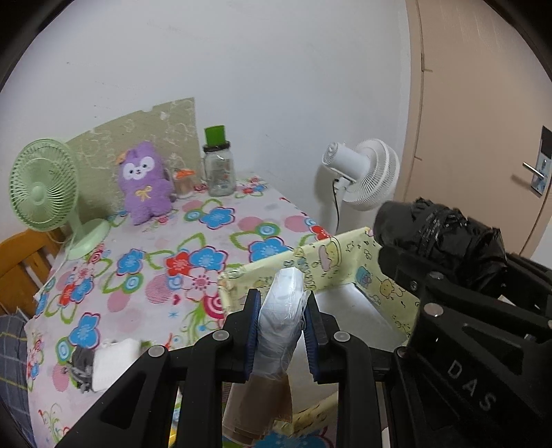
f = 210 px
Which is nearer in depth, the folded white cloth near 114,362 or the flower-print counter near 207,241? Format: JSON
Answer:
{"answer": "folded white cloth"}
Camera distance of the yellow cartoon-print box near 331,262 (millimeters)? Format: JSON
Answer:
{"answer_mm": 255}
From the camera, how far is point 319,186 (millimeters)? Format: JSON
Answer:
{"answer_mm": 893}
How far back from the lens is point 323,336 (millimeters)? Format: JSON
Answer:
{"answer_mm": 77}
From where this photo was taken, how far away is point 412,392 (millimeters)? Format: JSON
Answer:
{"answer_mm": 43}
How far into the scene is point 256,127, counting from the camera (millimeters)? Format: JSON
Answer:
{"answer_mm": 624}
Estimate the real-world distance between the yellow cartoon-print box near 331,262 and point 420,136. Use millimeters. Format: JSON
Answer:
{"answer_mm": 1058}
